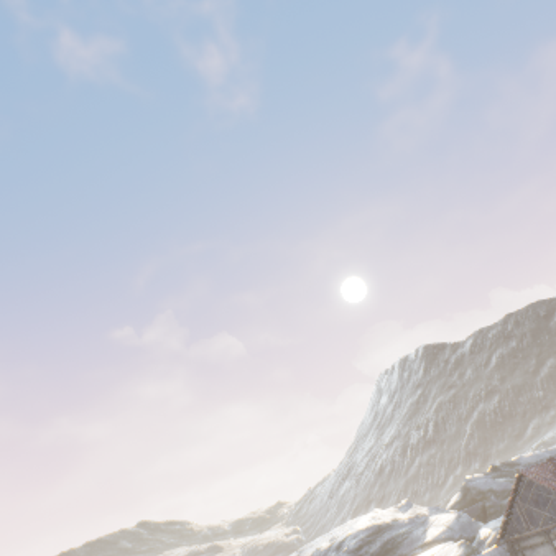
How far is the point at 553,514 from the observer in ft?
75.6

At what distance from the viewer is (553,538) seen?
909 inches

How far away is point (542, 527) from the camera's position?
76.7 feet

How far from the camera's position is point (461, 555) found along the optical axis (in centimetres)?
2785

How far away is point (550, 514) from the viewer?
2315cm
